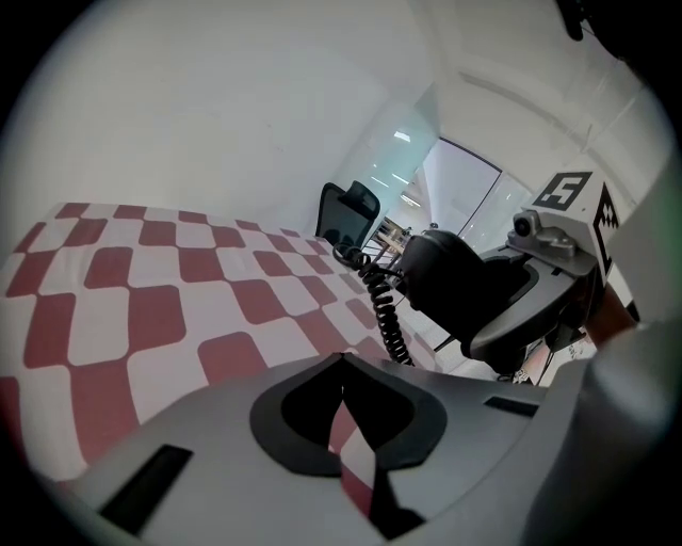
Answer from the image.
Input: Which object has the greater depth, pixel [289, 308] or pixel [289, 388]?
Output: pixel [289, 308]
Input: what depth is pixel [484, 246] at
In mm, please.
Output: around 1426 millimeters
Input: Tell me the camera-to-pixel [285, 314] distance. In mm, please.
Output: around 235 millimeters
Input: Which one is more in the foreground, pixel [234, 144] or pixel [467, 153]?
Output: pixel [234, 144]
